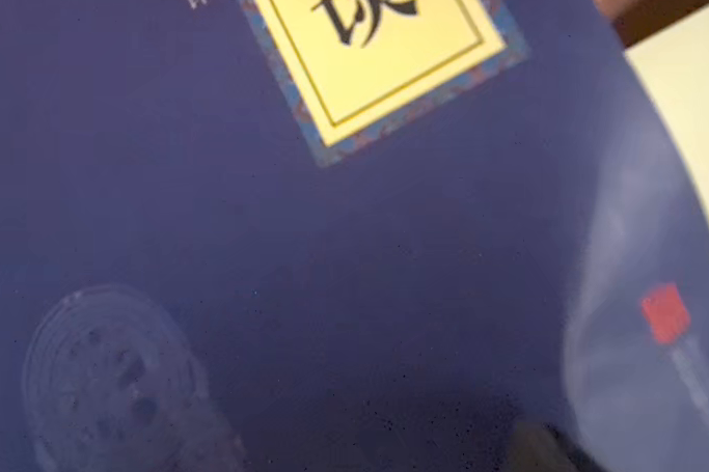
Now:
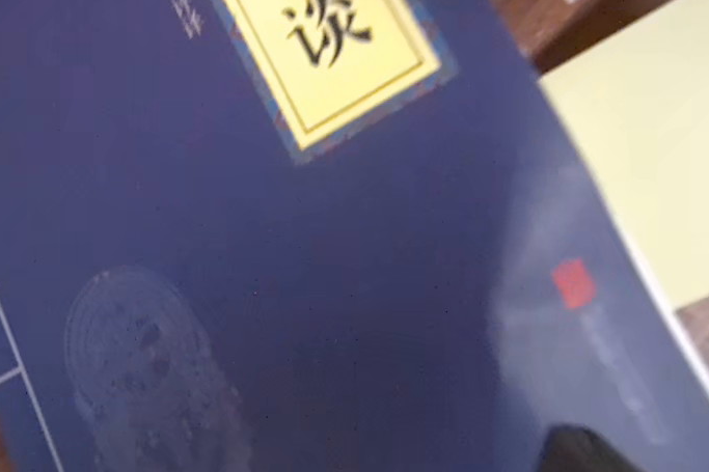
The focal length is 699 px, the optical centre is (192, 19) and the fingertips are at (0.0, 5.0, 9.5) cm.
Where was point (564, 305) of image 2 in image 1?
[652, 338]
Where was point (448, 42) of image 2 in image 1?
[515, 16]
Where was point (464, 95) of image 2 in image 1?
[534, 82]
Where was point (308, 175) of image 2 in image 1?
[335, 178]
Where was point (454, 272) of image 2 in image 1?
[517, 298]
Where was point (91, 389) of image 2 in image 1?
[56, 438]
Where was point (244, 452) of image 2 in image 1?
out of view
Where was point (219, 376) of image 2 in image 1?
[219, 421]
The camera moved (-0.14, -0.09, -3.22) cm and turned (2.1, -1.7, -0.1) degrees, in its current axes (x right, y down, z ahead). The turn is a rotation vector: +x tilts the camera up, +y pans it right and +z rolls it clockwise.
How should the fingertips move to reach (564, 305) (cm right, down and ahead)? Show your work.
Match in image 1: (652, 338)
Lens distortion: small
Without the rotation = (652, 338) rotated by (-2.1, 1.7, 0.1) degrees = (690, 377)
Parallax in x = 690 - 564 = 126 px
Pixels from centre = 690 - 192 = 498 px
Depth = (focal length * move right - pixels from centre * move ahead) / parallax = (699 * (-0.14) - 498 * (-3.22)) / 126 = (-97.86 - (-1603.56)) / 126 = 1505.7 / 126 = 12.0 cm
Right of the camera: about 6.4 cm
Down from the camera: about 4.5 cm
From the fingertips = (right, down, depth) - fingertips = (6.4, 4.5, 12.0) - (0.0, 5.0, 9.5) = (6.4, -0.5, 2.5) cm
Would the fingertips close on that exact spot? no
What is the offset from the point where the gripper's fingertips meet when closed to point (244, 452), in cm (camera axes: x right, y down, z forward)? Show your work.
Match in image 1: out of view, so can't triangulate
Depth: about 14.1 cm
Right of the camera: about 1.1 cm
Down from the camera: about 8.2 cm
From the fingertips = (right, down, depth) - fingertips = (1.1, 8.2, 14.1) - (0.0, 5.0, 9.5) = (1.1, 3.2, 4.6) cm
Would the fingertips close on that exact spot? no
